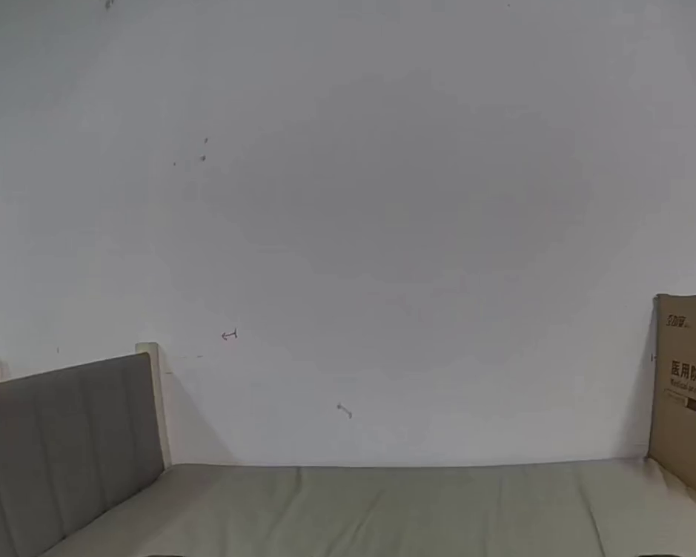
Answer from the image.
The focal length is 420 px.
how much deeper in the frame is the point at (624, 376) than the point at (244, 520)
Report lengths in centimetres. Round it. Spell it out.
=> Twenty-two centimetres
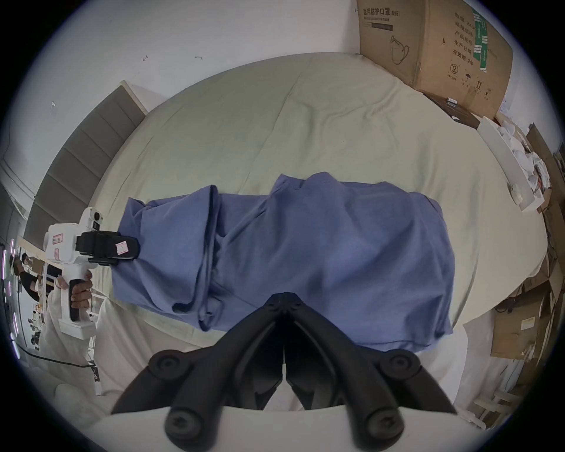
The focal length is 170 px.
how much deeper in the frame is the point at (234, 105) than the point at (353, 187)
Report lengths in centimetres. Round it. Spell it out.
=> Sixteen centimetres
